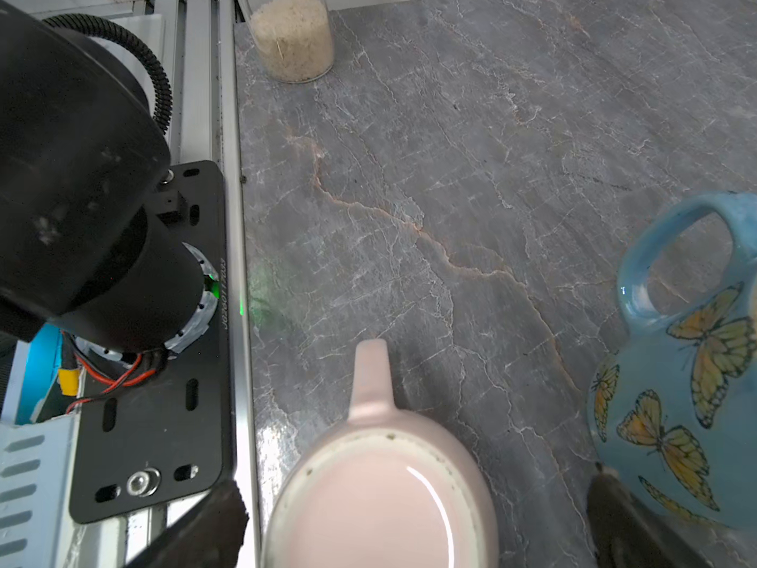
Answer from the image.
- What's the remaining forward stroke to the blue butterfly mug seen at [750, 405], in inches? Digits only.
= 0.6
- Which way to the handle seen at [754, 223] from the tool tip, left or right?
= right
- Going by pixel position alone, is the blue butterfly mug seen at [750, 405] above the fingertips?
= yes
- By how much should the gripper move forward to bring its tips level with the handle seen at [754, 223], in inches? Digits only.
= 2.6
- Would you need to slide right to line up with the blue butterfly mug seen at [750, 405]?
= yes
